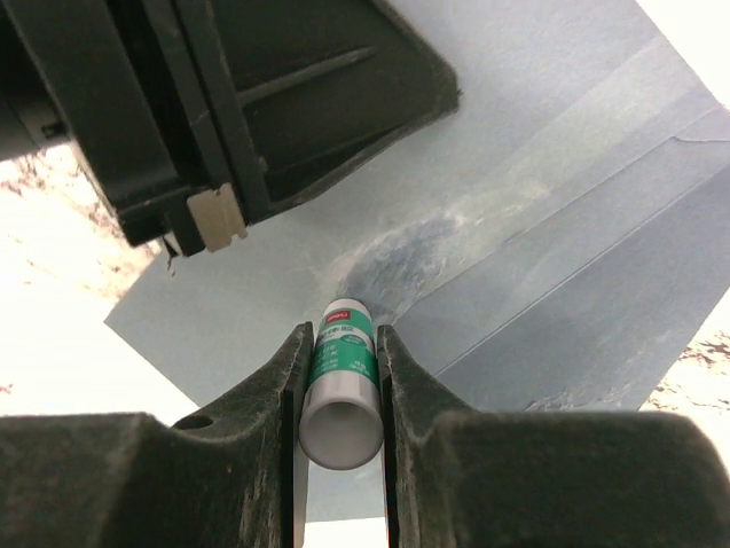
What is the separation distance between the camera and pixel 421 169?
15.1 centimetres

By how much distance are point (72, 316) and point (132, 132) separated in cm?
17.6

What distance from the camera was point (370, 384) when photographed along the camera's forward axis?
0.358 feet

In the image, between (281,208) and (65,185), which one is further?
(65,185)

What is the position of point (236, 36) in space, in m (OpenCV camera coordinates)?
(-0.026, -0.049, 0.092)

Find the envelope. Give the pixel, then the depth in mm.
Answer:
[549,287], 155 mm

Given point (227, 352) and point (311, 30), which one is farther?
point (227, 352)

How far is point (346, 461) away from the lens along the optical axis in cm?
10.1

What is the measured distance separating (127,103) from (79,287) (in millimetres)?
166

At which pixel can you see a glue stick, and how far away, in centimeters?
[340, 383], 10.4 centimeters

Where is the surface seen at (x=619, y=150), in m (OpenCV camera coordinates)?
(0.079, -0.038, 0.138)

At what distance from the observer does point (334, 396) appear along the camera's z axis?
0.10 meters

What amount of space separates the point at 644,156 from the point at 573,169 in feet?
0.07

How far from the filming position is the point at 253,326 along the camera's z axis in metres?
0.19

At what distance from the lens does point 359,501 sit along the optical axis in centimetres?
20.4

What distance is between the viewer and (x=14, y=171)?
0.614 ft

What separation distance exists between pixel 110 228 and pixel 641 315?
20.7cm

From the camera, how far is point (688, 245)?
0.14 meters
